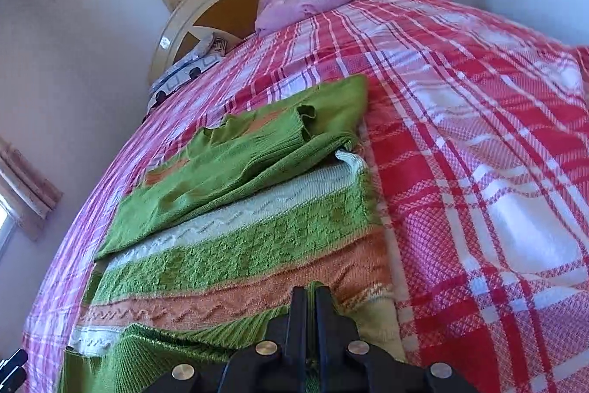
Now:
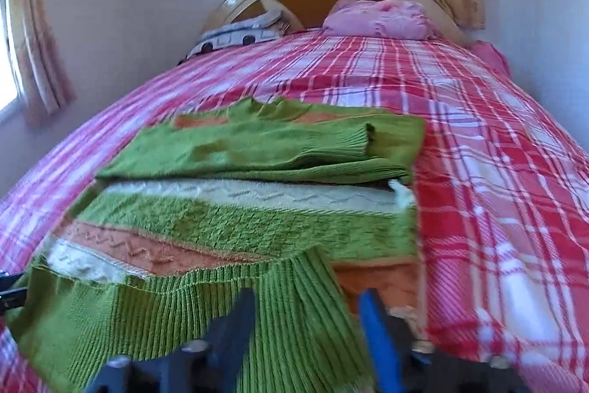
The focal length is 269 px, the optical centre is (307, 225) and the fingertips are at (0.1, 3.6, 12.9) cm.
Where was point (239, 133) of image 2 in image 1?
[196, 168]
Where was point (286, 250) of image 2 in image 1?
[252, 266]
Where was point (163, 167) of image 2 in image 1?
[142, 229]
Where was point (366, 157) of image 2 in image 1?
[305, 140]
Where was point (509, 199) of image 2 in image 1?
[475, 115]
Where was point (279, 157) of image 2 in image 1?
[232, 176]
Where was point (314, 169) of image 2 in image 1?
[262, 175]
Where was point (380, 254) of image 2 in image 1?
[337, 237]
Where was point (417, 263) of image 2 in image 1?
[381, 230]
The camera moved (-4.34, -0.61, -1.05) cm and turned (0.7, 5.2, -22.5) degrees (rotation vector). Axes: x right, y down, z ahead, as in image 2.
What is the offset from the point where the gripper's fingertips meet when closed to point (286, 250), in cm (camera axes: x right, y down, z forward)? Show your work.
Same point in image 1: (252, 266)
Lens distortion: small
Without the rotation = (252, 266) rotated by (-0.7, -5.2, 22.5) degrees = (214, 241)
Shift in x = 214 − 286 = -72 px
Pixels from centre = 214 − 307 = -93 px
Depth = (focal length × move right − pixels from centre × move ahead) ÷ shift = (269 × (-4.34) − (-93) × (-1.05)) ÷ (-72) = (-1167.46 − 97.65) ÷ (-72) = -1265.11 ÷ (-72) = 17.6 cm
Right of the camera = (x − centre x) × depth ÷ focal length = (286 − 307) × 17.6 ÷ 269 = -1.4 cm
Down from the camera = (y − centre y) × depth ÷ focal length = (250 − 225) × 17.6 ÷ 269 = 1.6 cm
Offset = (right, down, depth) − fingertips = (-1.4, 1.6, 17.6) − (0.1, 3.6, 12.9) = (-1.5, -2.0, 4.7) cm
Between the fingers? no
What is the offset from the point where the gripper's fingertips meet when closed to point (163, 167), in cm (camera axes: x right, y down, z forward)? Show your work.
Same point in image 1: (142, 229)
Lens distortion: too large to triangulate
Depth by eye ≈ 26.5 cm
Right of the camera ≈ -16.1 cm
Down from the camera ≈ -6.5 cm
Offset = (right, down, depth) − fingertips = (-16.1, -6.5, 26.5) − (0.1, 3.6, 12.9) = (-16.2, -10.1, 13.6) cm
Between the fingers? no
